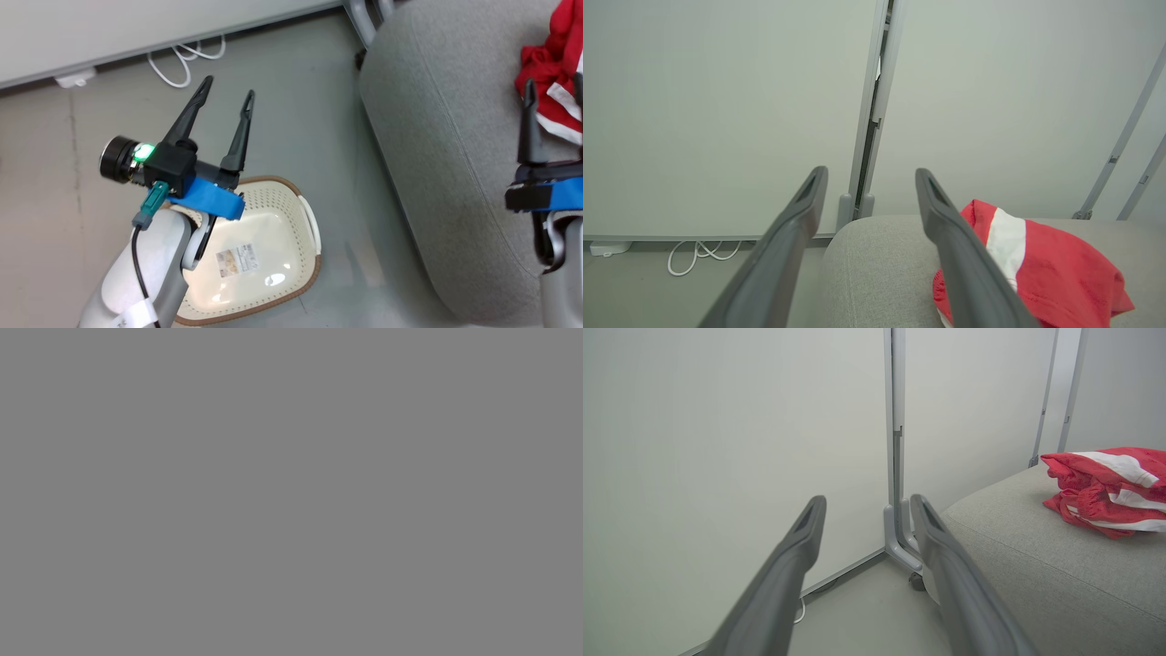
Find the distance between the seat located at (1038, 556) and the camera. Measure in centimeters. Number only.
35.4
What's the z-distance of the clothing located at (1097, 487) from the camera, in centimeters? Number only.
34.2
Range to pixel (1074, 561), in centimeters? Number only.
32.6
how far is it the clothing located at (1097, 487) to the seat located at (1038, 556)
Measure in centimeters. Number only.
14.5
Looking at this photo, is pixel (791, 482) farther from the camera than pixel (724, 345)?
yes
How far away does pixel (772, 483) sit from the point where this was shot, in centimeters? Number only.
51.8
